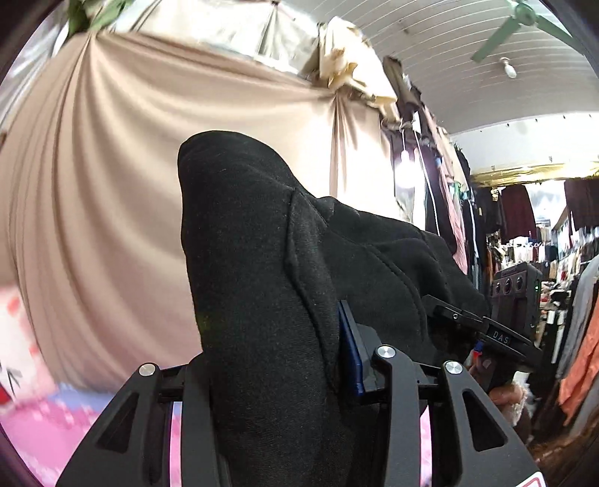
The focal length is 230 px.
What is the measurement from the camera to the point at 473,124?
173.9 centimetres

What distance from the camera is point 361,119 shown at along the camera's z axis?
0.969m

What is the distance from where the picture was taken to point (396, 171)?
1090mm

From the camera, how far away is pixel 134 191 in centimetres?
46.9

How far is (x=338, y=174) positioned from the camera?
890 millimetres

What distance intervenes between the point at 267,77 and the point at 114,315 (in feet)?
2.969

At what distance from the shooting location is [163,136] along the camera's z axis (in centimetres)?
49.8

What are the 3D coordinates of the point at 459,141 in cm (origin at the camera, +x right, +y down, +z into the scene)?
(177.7, -124.2, 192.7)

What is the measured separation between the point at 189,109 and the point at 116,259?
18.64 inches

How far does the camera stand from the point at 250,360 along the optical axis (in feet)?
0.209

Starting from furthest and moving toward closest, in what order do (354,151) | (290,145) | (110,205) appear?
(354,151)
(290,145)
(110,205)

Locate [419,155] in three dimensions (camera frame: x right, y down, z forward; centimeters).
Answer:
(58.9, -48.6, 97.6)

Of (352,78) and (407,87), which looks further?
(407,87)

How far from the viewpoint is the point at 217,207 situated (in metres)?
0.088

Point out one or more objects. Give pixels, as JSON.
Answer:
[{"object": "beige curtain", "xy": [94, 187]}]

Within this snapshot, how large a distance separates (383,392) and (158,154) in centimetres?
67.4

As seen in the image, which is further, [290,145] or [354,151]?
[354,151]

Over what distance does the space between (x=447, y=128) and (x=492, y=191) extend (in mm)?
839
